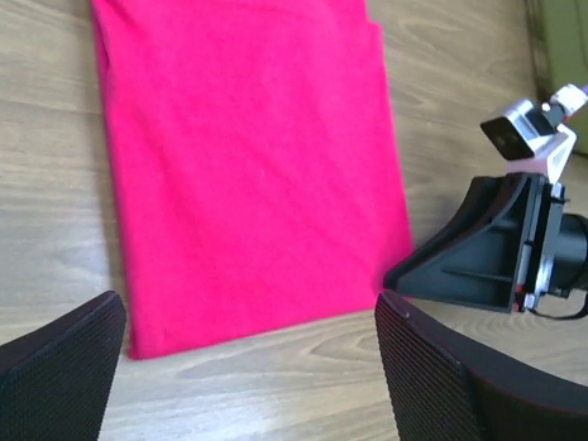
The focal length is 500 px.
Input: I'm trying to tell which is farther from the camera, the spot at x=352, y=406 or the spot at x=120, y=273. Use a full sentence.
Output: Looking at the spot at x=352, y=406 and the spot at x=120, y=273, the one further back is the spot at x=352, y=406.
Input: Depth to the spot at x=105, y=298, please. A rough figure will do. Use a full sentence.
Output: Looking through the camera, the spot at x=105, y=298 is about 0.13m away.
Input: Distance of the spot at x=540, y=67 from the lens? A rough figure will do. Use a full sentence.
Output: The depth at the spot at x=540, y=67 is 0.62m.
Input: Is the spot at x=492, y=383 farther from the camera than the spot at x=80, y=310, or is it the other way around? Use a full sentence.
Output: Of the spot at x=492, y=383 and the spot at x=80, y=310, the one with the larger depth is the spot at x=80, y=310.
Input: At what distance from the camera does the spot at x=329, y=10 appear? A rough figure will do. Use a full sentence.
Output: By my estimate, the spot at x=329, y=10 is 0.38m from the camera.
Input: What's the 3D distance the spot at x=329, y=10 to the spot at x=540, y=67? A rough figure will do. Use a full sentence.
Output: The spot at x=329, y=10 and the spot at x=540, y=67 are 0.36m apart.
